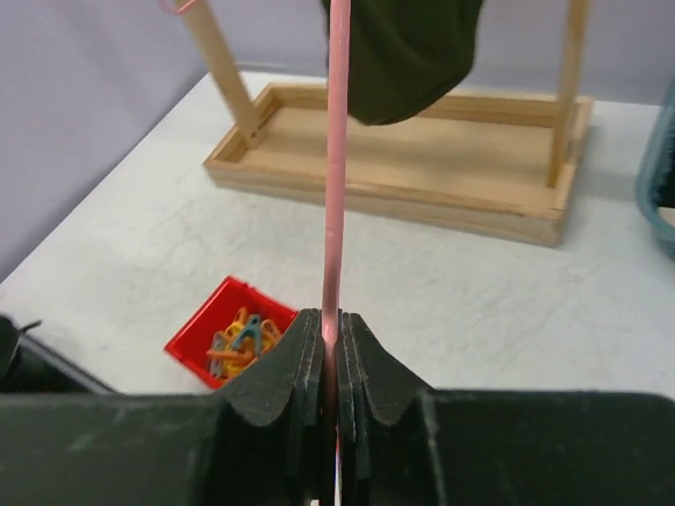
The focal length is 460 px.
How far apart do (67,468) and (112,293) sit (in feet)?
2.533

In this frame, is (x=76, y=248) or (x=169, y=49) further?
(x=169, y=49)

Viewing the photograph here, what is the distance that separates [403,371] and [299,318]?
1.84 inches

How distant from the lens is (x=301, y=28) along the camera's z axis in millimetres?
924

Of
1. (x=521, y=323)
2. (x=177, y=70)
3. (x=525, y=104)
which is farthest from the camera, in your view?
(x=177, y=70)

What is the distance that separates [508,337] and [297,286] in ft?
0.915

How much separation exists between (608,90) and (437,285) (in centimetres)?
45.2

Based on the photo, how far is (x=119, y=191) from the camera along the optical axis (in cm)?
88.7

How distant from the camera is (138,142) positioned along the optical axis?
986 mm

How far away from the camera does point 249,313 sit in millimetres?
588

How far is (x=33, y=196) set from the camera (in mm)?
832

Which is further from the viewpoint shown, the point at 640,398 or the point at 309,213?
the point at 309,213

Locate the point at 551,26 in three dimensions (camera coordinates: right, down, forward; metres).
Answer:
(0.325, -0.344, 0.695)

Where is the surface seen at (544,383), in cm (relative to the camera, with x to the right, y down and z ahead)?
(21.6, 13.6, 47.7)

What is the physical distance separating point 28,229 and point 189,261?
371 mm

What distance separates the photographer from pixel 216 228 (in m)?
0.749

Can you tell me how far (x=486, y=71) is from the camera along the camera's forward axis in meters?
0.807

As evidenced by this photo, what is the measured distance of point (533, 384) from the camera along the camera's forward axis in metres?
0.479

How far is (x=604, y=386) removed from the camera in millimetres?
460

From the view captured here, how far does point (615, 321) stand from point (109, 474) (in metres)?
0.568

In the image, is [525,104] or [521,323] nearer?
[521,323]

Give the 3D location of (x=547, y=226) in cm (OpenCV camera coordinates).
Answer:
(25.0, -3.2, 54.5)

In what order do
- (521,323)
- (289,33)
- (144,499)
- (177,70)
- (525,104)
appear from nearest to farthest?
(144,499), (521,323), (525,104), (289,33), (177,70)
